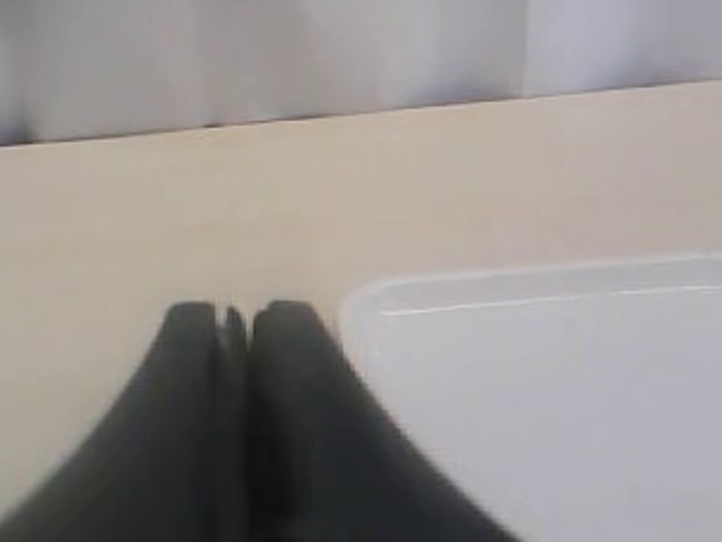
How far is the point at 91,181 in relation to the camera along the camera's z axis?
679mm

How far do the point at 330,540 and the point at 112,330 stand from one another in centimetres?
48.3

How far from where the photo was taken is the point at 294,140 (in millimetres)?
713

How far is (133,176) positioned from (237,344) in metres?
0.59

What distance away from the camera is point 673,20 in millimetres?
736

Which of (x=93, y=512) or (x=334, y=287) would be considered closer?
(x=93, y=512)

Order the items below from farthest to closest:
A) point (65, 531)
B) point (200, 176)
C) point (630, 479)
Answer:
1. point (200, 176)
2. point (630, 479)
3. point (65, 531)

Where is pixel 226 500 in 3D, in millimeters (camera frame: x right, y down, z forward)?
(-9, 15, 81)

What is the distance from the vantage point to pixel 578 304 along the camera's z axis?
54.6 centimetres

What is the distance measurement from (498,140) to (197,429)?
24.52 inches

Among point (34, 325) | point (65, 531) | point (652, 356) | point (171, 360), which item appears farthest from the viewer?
point (34, 325)

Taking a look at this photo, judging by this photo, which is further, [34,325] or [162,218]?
[162,218]

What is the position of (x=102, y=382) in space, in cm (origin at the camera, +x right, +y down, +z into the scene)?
(-11.3, 4.9, 51.0)

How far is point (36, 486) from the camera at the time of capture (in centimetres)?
45.0

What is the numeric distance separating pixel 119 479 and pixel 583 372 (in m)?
0.43

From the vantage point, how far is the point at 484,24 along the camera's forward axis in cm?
72.0

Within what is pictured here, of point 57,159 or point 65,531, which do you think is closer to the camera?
point 65,531

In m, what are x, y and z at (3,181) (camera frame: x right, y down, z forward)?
(-0.215, -0.053, 0.685)

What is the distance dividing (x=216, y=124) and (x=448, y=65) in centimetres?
15.3

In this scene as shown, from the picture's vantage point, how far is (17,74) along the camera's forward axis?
70.0cm

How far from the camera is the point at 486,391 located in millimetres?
493

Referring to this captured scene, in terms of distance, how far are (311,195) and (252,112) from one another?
0.11 meters

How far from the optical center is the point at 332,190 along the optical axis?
655mm
